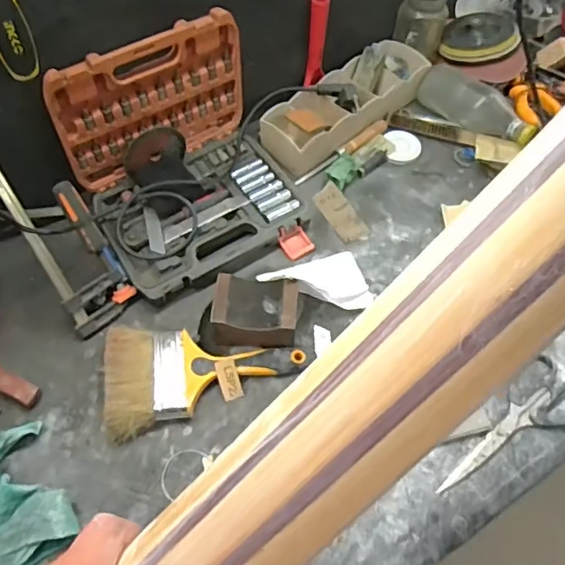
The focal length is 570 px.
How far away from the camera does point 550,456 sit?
632 millimetres

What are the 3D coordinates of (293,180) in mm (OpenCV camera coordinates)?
(12, -147, 784)

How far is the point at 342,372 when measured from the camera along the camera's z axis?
19.8 centimetres

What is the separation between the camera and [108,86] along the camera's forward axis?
0.63 m

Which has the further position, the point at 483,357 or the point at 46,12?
the point at 46,12

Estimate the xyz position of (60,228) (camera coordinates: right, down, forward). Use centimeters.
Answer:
(-26.7, -6.8, 65.6)

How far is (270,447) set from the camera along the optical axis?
0.691 feet

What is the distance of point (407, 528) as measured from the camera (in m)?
0.59

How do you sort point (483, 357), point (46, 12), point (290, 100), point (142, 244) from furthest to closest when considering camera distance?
1. point (290, 100)
2. point (142, 244)
3. point (46, 12)
4. point (483, 357)

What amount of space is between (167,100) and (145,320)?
280 mm

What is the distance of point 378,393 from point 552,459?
527mm

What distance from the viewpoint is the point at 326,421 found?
199 millimetres

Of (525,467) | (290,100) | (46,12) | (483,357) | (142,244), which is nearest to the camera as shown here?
(483,357)

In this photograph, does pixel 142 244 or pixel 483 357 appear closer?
pixel 483 357

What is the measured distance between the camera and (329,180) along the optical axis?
0.79 meters

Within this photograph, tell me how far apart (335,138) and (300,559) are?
2.123 ft

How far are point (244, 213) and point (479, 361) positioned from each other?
586mm

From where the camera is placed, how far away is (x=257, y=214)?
29.00 inches

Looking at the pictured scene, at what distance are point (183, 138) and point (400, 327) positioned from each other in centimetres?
62.6

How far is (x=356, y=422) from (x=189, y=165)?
649mm

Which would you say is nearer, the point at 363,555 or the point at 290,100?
the point at 363,555

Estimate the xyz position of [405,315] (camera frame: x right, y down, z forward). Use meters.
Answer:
(0.038, 0.009, 0.187)

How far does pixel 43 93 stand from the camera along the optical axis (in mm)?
598
